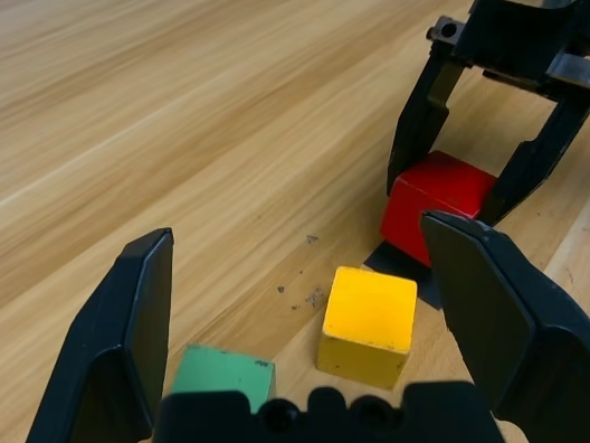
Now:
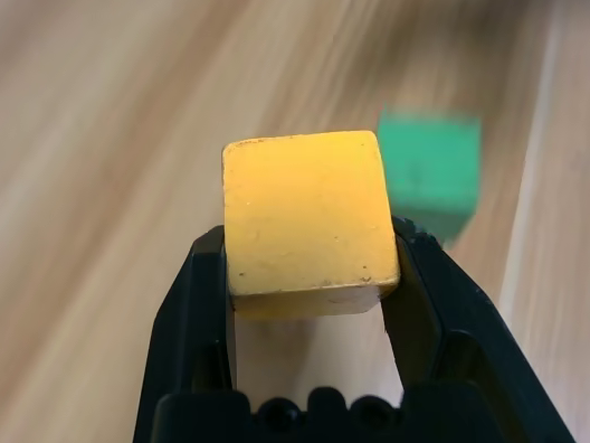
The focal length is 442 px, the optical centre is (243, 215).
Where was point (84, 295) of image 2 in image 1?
[148, 221]
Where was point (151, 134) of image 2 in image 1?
[250, 126]
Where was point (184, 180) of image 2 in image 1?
[264, 164]
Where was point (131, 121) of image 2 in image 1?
[237, 113]
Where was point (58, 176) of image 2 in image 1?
[164, 134]
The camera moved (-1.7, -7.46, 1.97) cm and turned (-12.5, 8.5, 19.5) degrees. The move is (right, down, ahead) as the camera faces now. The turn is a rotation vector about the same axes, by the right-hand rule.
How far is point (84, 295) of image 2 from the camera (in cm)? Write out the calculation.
In image 1: (148, 221)
Lens distortion: small
Corrected for the turn = (148, 221) rotated by (12.5, -8.5, -19.5) degrees = (67, 168)
Parallax in y = 168 - 295 = -127 px
Pixels from centre = 168 - 215 = -47 px
Depth = (focal length * move down - pixels from centre * move ahead) / parallax = (442 * (-7.46) - (-47) * 1.97) / (-127) = (-3297.32 - (-92.59)) / (-127) = -3204.73 / (-127) = 25.2 cm
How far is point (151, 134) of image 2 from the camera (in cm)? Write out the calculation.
In image 1: (250, 126)
Lens distortion: small
Corrected for the turn = (250, 126) rotated by (12.5, -8.5, -19.5) degrees = (133, 34)
Parallax in y = 34 - 134 = -100 px
Pixels from centre = 34 - 215 = -181 px
Depth = (focal length * move down - pixels from centre * move ahead) / parallax = (442 * (-7.46) - (-181) * 1.97) / (-100) = (-3297.32 - (-356.57)) / (-100) = -2940.75 / (-100) = 29.4 cm
